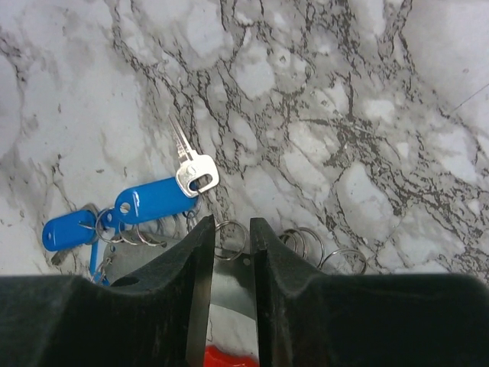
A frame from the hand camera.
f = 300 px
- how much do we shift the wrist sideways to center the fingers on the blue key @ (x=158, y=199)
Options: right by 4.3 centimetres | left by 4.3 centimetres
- left by 4.3 centimetres
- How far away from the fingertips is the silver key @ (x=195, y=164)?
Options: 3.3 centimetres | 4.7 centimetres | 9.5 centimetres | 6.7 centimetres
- 4.7 centimetres
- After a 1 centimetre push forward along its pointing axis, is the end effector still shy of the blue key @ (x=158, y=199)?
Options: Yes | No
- Yes
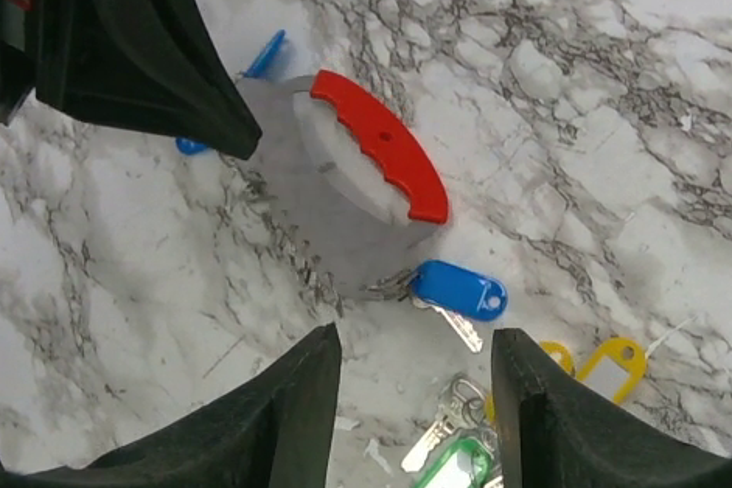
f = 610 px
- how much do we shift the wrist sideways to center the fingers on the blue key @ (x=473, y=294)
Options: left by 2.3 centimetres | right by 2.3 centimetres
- right by 2.3 centimetres
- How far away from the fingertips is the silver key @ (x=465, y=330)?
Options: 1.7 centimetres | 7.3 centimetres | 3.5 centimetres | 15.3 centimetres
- 15.3 centimetres
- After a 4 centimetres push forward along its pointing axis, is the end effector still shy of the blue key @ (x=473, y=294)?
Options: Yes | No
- Yes
